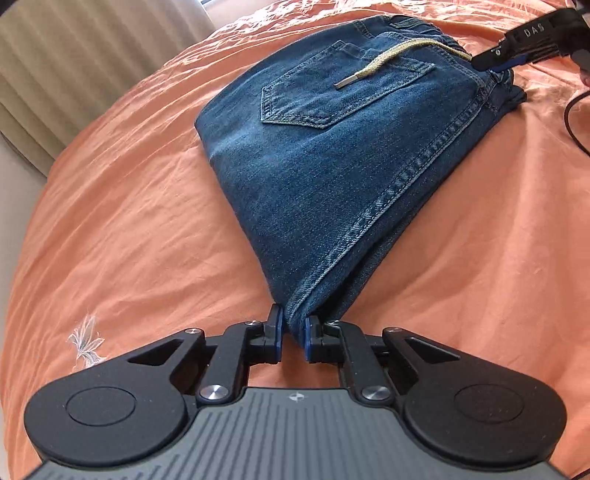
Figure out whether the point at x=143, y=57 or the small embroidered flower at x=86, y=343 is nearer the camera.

small embroidered flower at x=86, y=343

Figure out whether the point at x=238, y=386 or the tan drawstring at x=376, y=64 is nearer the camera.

point at x=238, y=386

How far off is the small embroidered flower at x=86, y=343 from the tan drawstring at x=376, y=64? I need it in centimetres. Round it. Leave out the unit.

39

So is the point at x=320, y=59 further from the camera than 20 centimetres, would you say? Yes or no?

Yes.

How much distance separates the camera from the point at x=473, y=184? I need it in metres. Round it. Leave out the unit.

0.15

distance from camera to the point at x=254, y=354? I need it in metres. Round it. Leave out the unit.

0.09

